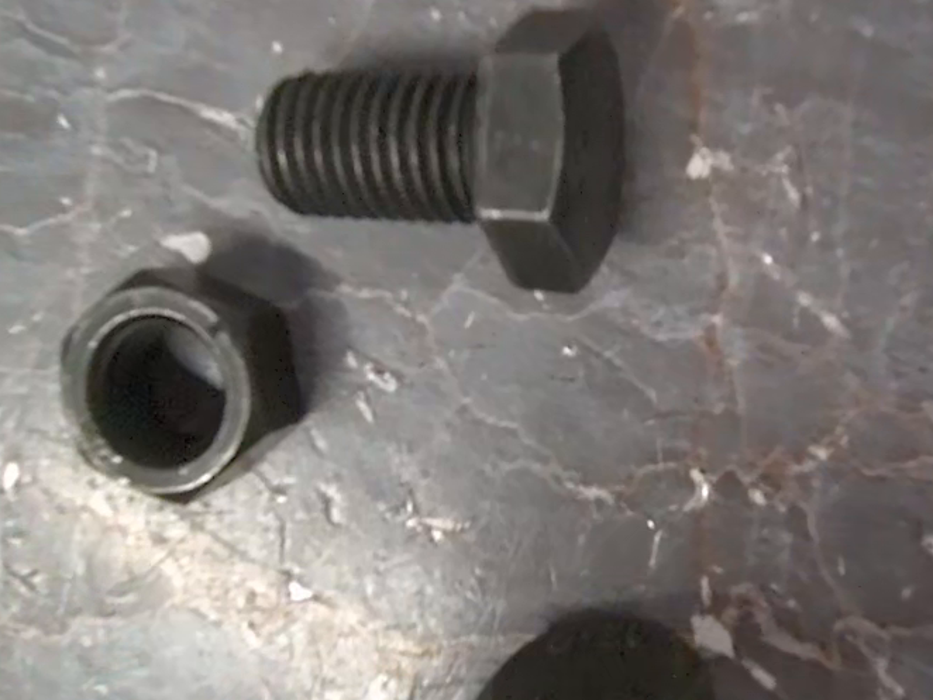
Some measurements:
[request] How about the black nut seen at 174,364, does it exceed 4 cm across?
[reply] no
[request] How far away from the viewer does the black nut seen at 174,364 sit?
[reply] 10.4 cm
